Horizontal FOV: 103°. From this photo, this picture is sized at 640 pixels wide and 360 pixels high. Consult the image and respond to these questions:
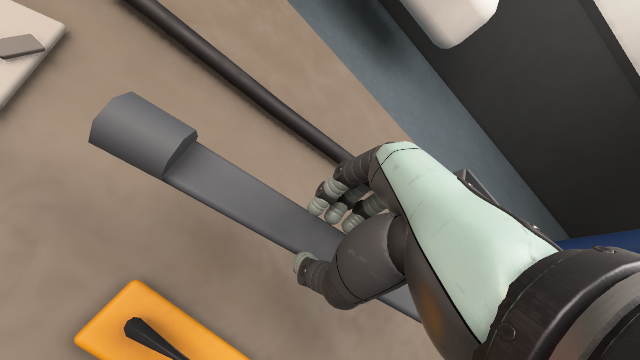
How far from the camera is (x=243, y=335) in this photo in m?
0.243

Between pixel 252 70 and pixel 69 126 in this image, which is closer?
pixel 69 126

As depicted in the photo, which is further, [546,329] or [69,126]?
[69,126]

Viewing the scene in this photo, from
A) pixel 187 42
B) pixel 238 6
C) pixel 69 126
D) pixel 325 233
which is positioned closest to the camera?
pixel 325 233

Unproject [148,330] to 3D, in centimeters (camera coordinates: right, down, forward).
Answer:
(-12.0, 10.5, 17.9)

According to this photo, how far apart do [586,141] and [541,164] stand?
47.0cm

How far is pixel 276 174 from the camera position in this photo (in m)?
0.330

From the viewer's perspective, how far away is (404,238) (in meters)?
0.092

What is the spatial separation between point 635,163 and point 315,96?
13.621ft

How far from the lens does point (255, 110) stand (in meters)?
0.349

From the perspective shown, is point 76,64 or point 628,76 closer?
point 76,64

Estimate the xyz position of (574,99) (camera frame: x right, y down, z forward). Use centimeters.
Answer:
(263.7, -83.4, 265.7)

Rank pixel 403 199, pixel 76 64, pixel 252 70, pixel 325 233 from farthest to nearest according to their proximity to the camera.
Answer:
pixel 252 70
pixel 76 64
pixel 325 233
pixel 403 199

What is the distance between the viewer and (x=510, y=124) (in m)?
3.072

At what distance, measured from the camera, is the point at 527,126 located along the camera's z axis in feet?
9.863

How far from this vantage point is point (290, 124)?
354 millimetres

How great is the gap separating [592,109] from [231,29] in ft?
12.293

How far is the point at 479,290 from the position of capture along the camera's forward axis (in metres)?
0.064

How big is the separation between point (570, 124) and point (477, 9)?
2.159 metres

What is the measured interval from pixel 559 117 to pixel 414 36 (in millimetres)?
1821

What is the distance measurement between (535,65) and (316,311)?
346.7cm

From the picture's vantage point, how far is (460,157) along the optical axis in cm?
256.5

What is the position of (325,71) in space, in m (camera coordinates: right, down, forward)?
(0.010, -0.200, 0.473)
